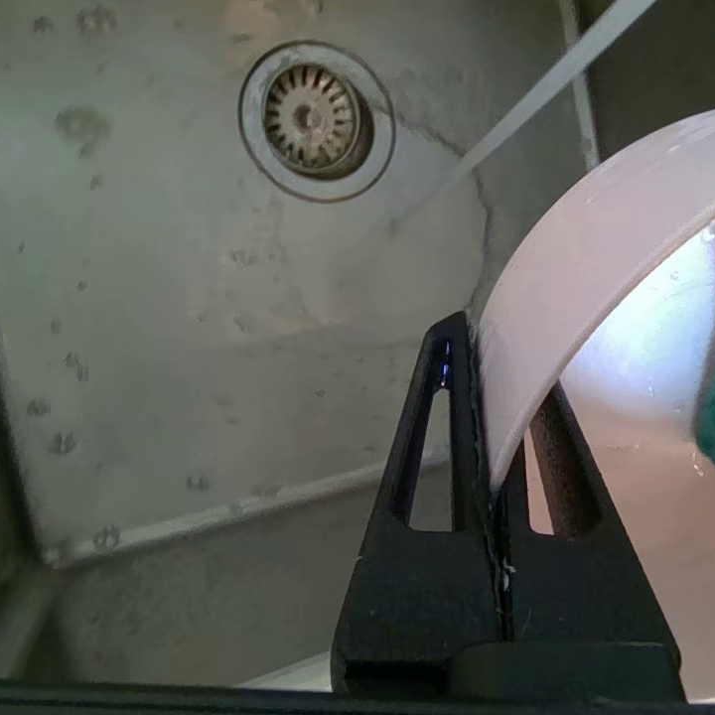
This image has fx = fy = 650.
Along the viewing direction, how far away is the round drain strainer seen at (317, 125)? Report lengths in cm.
48.8 centimeters
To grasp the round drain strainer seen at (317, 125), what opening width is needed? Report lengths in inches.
4.6 inches
